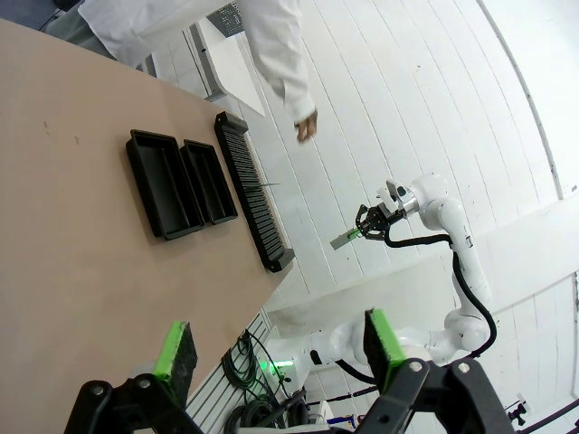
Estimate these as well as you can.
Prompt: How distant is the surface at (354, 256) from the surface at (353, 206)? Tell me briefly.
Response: About 0.3 meters apart.

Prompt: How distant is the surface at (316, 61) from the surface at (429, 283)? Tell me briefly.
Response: About 1.6 meters apart.

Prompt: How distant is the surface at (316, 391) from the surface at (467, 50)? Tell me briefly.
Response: About 2.6 meters apart.

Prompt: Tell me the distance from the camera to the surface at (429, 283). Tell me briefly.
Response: 1.9 meters, roughly.

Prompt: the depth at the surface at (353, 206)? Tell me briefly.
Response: Approximately 2.0 meters.

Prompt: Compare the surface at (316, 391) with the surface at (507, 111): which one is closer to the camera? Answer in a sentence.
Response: That's the surface at (507, 111).

